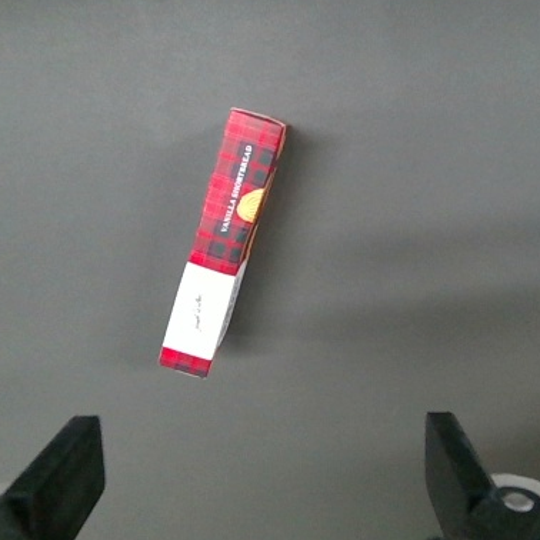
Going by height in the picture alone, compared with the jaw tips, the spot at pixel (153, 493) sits lower.
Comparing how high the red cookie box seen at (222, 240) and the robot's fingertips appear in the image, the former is higher.
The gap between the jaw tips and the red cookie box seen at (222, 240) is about 26.8 cm.
